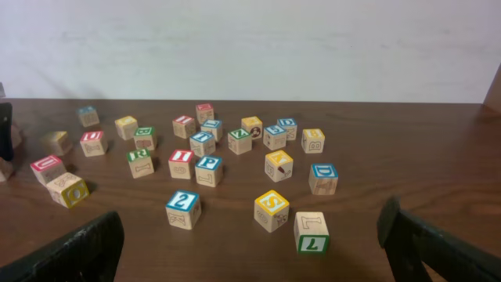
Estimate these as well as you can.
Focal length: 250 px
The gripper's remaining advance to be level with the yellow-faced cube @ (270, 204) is 6.1 inches.
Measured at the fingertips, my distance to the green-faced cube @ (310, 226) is 7.2 inches.
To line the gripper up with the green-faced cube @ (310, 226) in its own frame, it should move 2.5 inches right and 4.6 inches down.
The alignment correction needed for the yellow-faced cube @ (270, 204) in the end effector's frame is 0.9 inches right and 4.3 inches down.
